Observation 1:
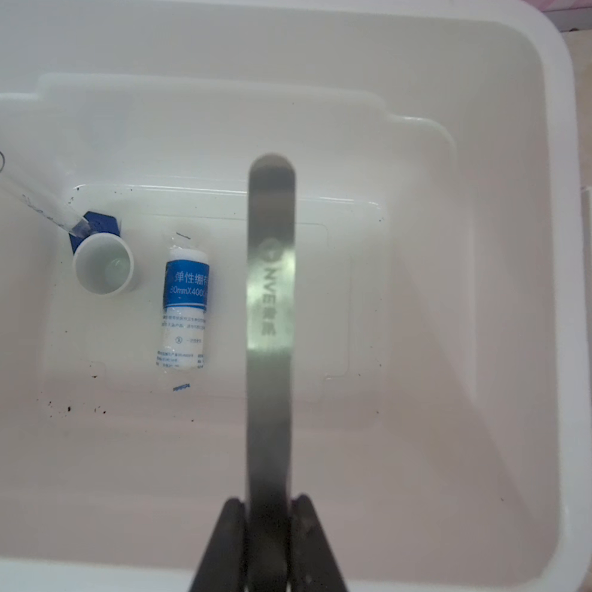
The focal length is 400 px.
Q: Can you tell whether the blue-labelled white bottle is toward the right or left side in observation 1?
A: left
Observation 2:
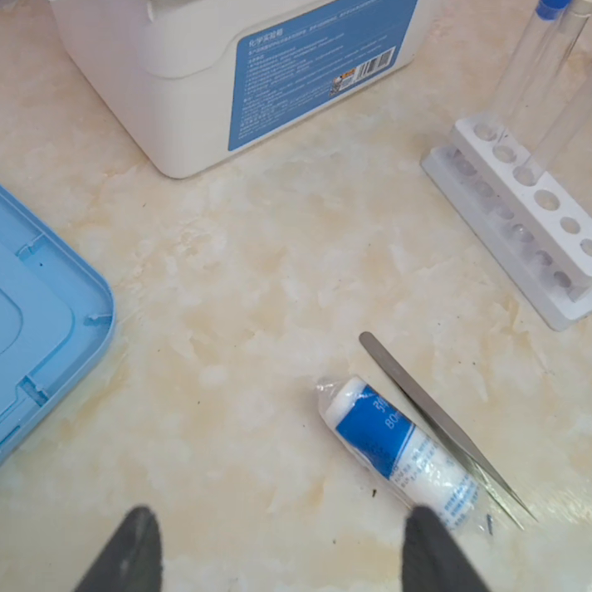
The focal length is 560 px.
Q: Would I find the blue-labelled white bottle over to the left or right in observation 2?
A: right
